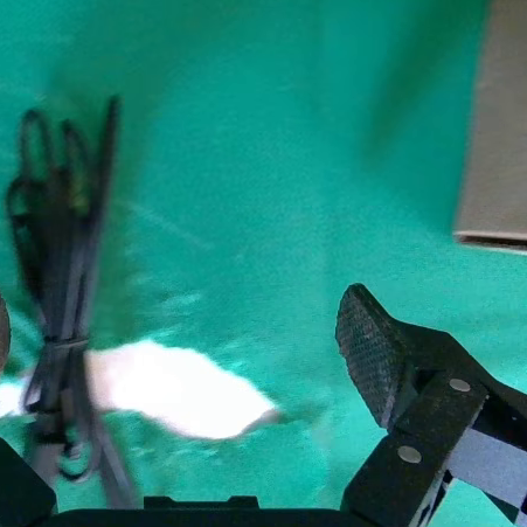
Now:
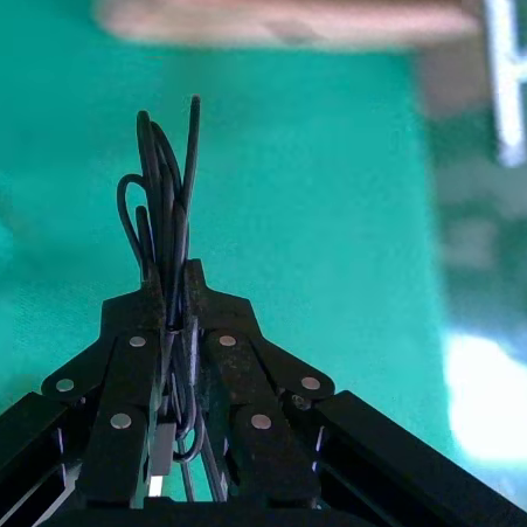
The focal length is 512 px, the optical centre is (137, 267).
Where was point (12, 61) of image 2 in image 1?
[354, 263]
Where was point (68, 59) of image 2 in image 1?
[408, 265]
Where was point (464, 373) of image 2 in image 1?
out of view
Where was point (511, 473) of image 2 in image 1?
out of view
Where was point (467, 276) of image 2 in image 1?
out of view
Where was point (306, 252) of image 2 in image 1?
out of view
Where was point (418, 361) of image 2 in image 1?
out of view
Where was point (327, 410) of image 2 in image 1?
on the gripper
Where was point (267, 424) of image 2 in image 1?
on the gripper
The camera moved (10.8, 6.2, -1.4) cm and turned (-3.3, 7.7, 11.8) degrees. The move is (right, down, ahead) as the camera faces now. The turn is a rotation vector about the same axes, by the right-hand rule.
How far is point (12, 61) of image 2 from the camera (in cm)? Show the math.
Match in image 1: (354, 263)
Lens distortion: small
With the camera's turn undone = (354, 263) rotated by (3.3, -7.7, -11.8) degrees = (270, 199)
Disparity in x = 270 - 12 = 258 px
Pixels from centre = 270 - 137 = 133 px
Depth = (focal length * move right - pixels from centre * move ahead) / disparity = (512 * 10.8 - 133 * (-1.4)) / 258 = (5529.6 - (-186.2)) / 258 = 5715.8 / 258 = 22.2 cm
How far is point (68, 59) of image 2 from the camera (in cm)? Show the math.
Match in image 1: (408, 265)
Lens distortion: small
With the camera's turn undone = (408, 265) rotated by (3.3, -7.7, -11.8) degrees = (318, 191)
Disparity in x = 318 - 68 = 250 px
Pixels from centre = 318 - 137 = 181 px
Depth = (focal length * move right - pixels from centre * move ahead) / disparity = (512 * 10.8 - 181 * (-1.4)) / 250 = (5529.6 - (-253.4)) / 250 = 5783 / 250 = 23.1 cm
